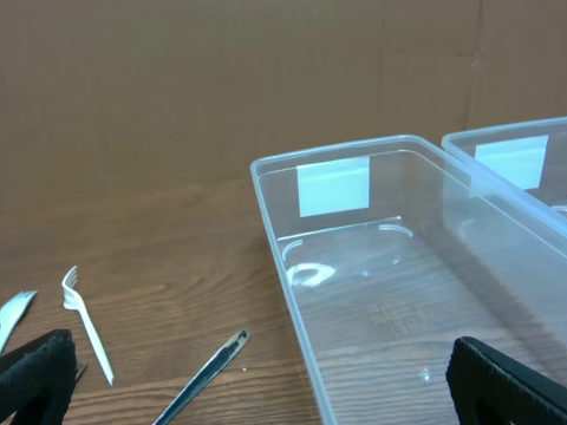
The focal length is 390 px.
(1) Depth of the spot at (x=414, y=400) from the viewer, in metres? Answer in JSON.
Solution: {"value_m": 0.26}
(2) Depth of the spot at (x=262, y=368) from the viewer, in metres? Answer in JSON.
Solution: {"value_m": 0.29}
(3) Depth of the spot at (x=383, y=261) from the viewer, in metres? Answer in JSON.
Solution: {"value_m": 0.40}
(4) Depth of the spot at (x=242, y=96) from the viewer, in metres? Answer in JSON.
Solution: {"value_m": 0.56}
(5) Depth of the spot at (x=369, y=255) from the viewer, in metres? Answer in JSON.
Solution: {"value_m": 0.41}
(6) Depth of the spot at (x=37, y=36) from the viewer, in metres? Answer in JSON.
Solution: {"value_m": 0.48}
